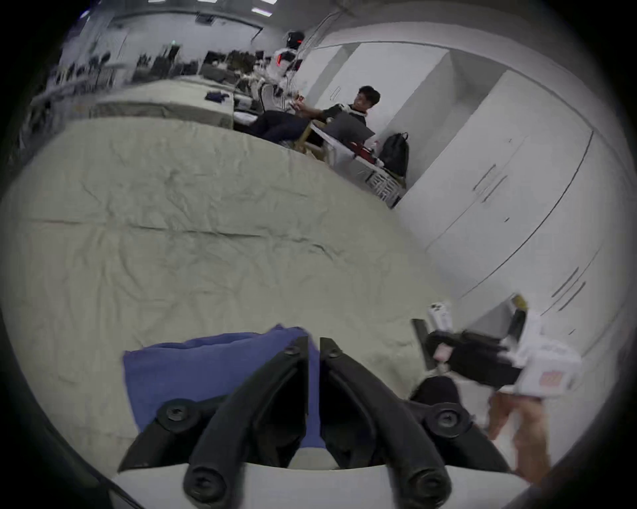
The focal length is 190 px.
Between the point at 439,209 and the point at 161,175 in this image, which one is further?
the point at 439,209

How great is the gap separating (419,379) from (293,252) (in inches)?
17.46

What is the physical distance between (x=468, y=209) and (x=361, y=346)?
127.8 cm

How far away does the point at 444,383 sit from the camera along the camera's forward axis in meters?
0.30

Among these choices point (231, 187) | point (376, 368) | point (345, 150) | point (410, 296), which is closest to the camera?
point (376, 368)

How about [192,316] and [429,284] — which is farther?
[429,284]

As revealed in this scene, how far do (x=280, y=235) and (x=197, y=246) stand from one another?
0.19m

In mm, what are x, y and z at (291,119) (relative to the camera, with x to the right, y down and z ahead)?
(-229, -1138, 1301)

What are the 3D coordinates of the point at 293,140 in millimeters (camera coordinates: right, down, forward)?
(-210, -985, 1401)

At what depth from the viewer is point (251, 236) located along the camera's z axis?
0.38 metres

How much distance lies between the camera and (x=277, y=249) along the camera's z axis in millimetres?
403

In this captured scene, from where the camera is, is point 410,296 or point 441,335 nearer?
point 441,335

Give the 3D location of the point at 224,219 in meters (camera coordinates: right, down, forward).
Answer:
(-0.203, -0.078, 0.371)

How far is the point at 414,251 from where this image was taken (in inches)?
35.66

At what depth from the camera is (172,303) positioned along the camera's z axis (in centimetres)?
21.4

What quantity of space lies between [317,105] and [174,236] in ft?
11.10

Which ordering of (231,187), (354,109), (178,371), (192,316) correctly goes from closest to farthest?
(178,371) < (192,316) < (231,187) < (354,109)

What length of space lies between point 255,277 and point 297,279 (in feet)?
0.29

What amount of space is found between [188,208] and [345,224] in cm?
49.2

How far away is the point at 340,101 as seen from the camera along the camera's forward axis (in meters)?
2.08

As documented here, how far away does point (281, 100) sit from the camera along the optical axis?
1726 mm

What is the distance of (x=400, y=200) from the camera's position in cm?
145.7

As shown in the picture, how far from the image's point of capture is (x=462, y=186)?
1.04 metres
